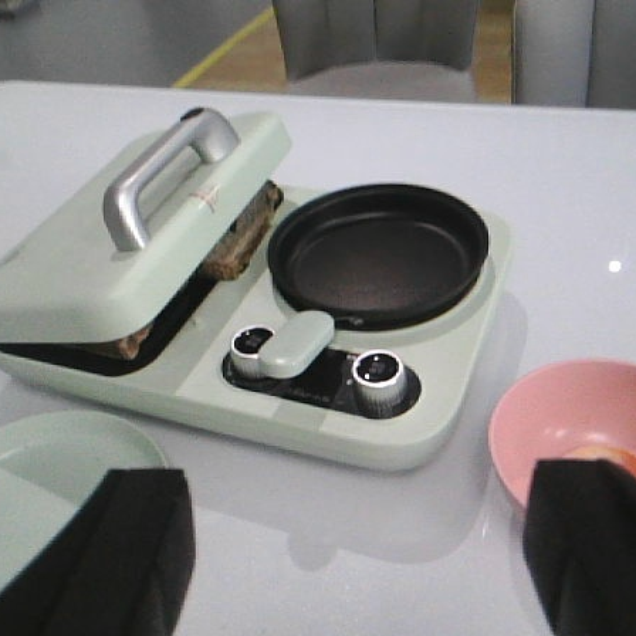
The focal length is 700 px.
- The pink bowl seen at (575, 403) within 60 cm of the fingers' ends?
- yes
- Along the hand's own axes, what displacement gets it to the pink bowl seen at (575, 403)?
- right 13.8 cm, down 12.6 cm, forward 28.9 cm
